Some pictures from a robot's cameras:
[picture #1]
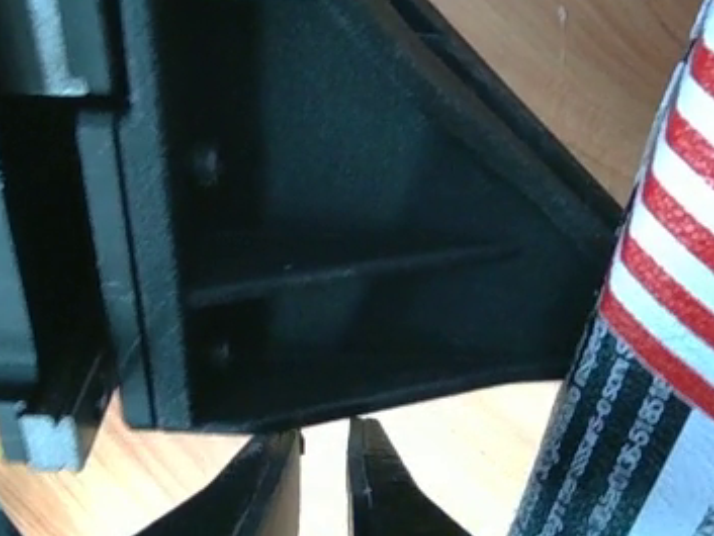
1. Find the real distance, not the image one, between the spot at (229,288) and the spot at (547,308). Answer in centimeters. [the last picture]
approximately 4.9 cm
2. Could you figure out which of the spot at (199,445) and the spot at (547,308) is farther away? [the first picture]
the spot at (199,445)
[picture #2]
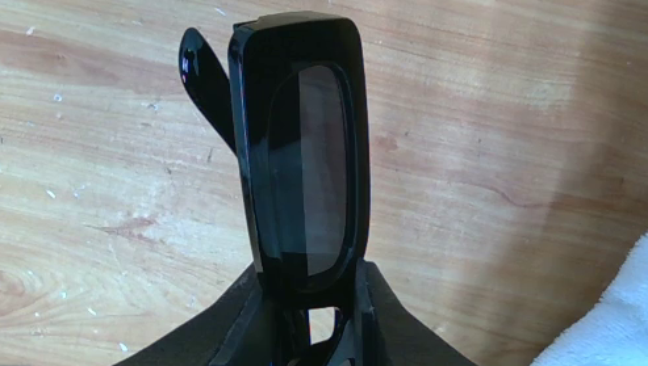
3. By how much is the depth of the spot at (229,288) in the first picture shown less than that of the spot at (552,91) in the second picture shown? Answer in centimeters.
10.7 cm
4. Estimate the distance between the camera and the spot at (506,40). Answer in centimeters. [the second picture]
approximately 21.7 cm
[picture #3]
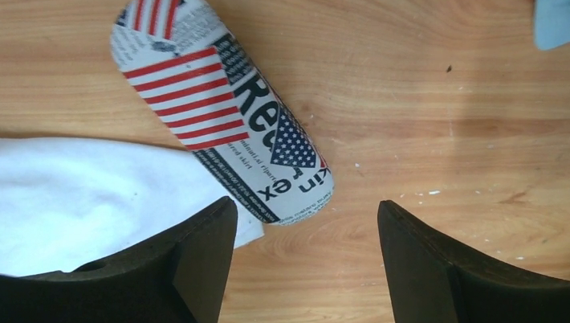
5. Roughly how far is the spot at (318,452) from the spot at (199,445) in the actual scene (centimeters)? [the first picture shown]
approximately 5.9 cm
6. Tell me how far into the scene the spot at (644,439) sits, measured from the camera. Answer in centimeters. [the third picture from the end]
approximately 11.8 cm
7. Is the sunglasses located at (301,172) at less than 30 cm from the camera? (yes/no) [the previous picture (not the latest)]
yes
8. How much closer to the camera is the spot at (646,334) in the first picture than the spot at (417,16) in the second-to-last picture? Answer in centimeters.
10.3 cm
